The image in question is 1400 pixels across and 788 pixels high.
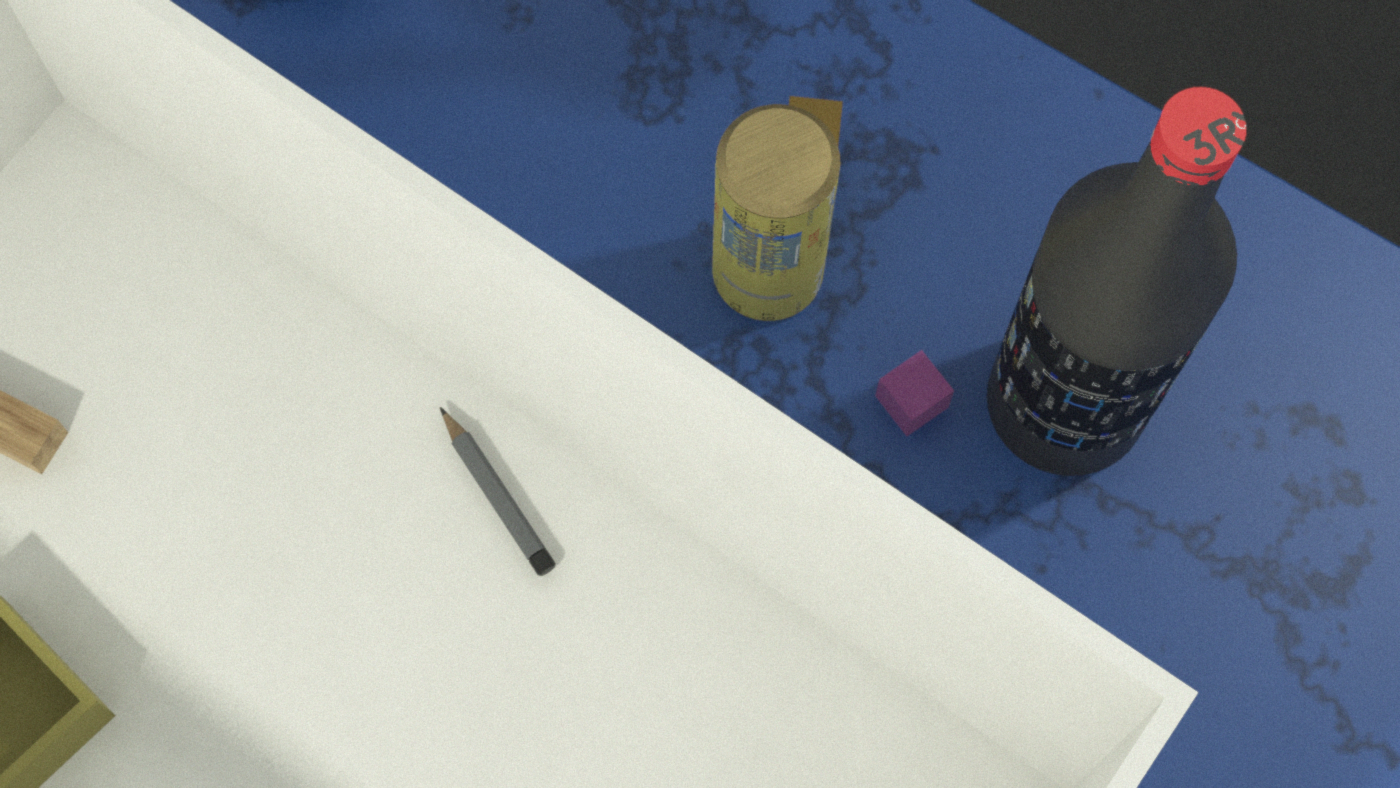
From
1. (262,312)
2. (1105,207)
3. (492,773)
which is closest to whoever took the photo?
(1105,207)

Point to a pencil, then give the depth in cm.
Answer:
(499, 497), 106.3 cm

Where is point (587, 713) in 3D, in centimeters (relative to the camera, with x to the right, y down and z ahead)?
(-5.1, 14.3, 104.1)

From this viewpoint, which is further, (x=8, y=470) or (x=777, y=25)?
(x=777, y=25)

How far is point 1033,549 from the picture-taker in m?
1.070

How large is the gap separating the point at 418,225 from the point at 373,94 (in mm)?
237

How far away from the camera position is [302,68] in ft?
3.756

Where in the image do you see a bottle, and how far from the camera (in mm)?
[1119,294], 890 mm

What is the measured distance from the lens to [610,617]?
1.055m

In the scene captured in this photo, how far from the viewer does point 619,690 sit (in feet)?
3.427

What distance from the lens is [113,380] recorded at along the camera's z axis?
109.0 centimetres

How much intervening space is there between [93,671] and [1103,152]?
1.762 ft

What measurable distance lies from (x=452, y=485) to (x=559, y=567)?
0.064 m

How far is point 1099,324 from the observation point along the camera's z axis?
2.968 ft

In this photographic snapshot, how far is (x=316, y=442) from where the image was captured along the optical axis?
1081mm

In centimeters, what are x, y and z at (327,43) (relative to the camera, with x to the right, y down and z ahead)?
(-18.5, -17.4, 114.9)

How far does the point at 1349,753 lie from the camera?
1.041 meters

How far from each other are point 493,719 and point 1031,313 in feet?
0.992
